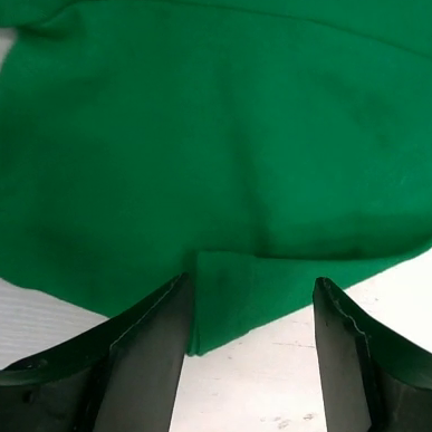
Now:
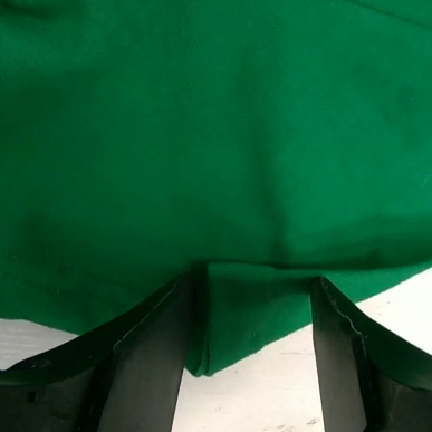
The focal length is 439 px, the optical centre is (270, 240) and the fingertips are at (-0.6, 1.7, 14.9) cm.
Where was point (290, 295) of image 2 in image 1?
[275, 281]
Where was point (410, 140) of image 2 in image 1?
[382, 143]
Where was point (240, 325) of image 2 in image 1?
[226, 308]
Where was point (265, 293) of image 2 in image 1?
[249, 278]
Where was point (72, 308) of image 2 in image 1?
[79, 282]
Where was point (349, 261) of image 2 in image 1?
[332, 254]
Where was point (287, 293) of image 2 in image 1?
[271, 279]
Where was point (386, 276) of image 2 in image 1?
[366, 266]
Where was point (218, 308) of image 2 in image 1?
[205, 291]
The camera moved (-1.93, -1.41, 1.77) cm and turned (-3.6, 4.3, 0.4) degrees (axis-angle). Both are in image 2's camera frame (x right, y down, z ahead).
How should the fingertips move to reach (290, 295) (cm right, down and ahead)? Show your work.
In image 1: (275, 281)
Lens distortion: small
With the camera's turn undone = (275, 281) rotated by (3.6, -4.3, -0.4) degrees = (242, 253)
Parallax in x = 242 - 290 = -48 px
Pixels from centre = 242 - 270 = -28 px
Depth = (focal length · move right - pixels from centre · move ahead) / parallax = (439 · (-1.93) - (-28) · 1.77) / (-48) = (-847.27 - (-49.56)) / (-48) = -797.71 / (-48) = 16.6 cm
Right of the camera = (x - centre x) · depth / focal length = (290 - 270) · 16.6 / 439 = 0.8 cm
Down from the camera = (y - centre y) · depth / focal length = (295 - 240) · 16.6 / 439 = 2.1 cm
Offset = (right, down, depth) - fingertips = (0.8, 2.1, 16.6) - (-0.6, 1.7, 14.9) = (1.4, 0.4, 1.7) cm
Between the fingers? maybe
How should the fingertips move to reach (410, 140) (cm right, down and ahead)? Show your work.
In image 1: (382, 143)
Lens distortion: small
With the camera's turn undone = (382, 143) rotated by (3.6, -4.3, -0.4) degrees = (348, 115)
Parallax in x = 348 - 410 = -62 px
Pixels from centre = 348 - 270 = 78 px
Depth = (focal length · move right - pixels from centre · move ahead) / parallax = (439 · (-1.93) - 78 · 1.77) / (-62) = (-847.27 - 138.06) / (-62) = -985.33 / (-62) = 15.9 cm
Right of the camera = (x - centre x) · depth / focal length = (410 - 270) · 15.9 / 439 = 5.1 cm
Down from the camera = (y - centre y) · depth / focal length = (140 - 240) · 15.9 / 439 = -3.6 cm
Offset = (right, down, depth) - fingertips = (5.1, -3.6, 15.9) - (-0.6, 1.7, 14.9) = (5.7, -5.3, 1.0) cm
Between the fingers? no
